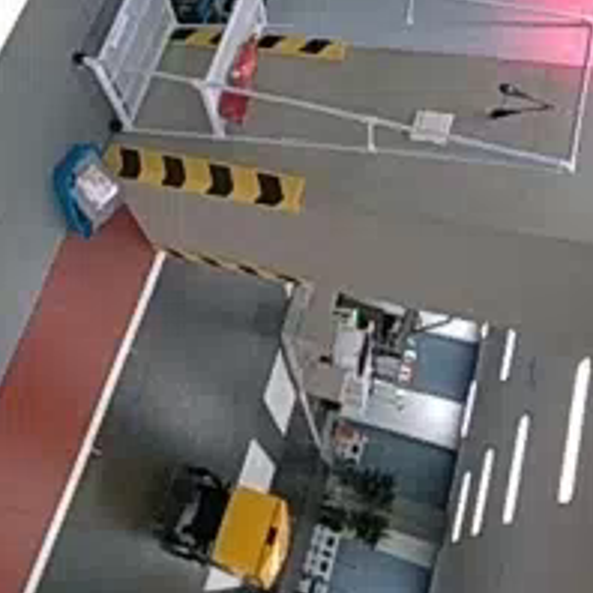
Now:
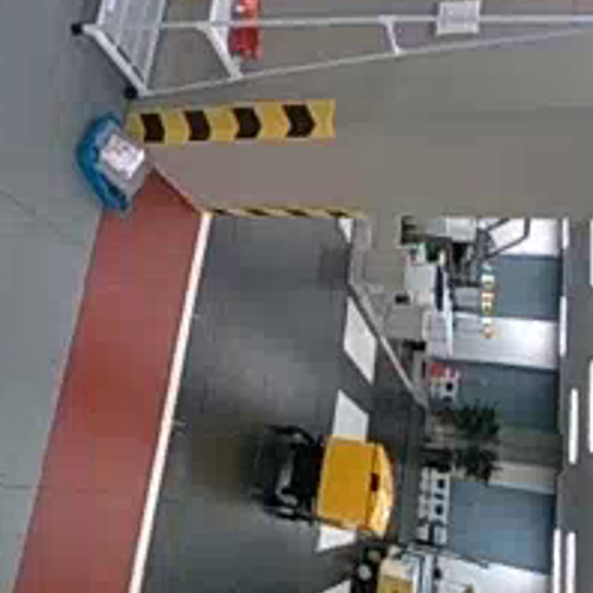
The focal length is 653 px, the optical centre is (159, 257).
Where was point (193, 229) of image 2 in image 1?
[147, 264]
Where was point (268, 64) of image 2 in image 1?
[250, 131]
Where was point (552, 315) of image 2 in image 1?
[461, 397]
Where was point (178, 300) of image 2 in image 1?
[119, 331]
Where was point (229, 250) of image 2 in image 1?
[175, 287]
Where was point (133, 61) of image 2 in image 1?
[124, 98]
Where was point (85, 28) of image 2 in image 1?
[86, 60]
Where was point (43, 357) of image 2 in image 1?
out of view
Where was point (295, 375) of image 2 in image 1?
[214, 419]
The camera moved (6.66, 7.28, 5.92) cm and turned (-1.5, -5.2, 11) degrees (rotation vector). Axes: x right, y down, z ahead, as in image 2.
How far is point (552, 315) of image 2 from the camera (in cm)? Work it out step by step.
Match in image 1: (461, 397)
Lens distortion: small
Corrected for the turn = (461, 397) rotated by (1.5, 5.2, -11) degrees = (556, 317)
Parallax in x = 556 - 552 = 4 px, too small to triangulate
Estimated depth ≈ 1258.2 cm
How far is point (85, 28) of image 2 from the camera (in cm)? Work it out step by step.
Match in image 1: (86, 60)
Lens distortion: small
Corrected for the turn = (86, 60) rotated by (1.5, 5.2, -11) degrees = (107, 55)
Parallax in y = 55 - 28 = 27 px
Pixels from centre = 55 - 257 = -202 px
Depth = (focal length * move down - pixels from centre * move ahead) / parallax = (653 * 7.28 - (-202) * 5.92) / 27 = (4753.84 - (-1195.84)) / 27 = 5949.68 / 27 = 220.4 cm
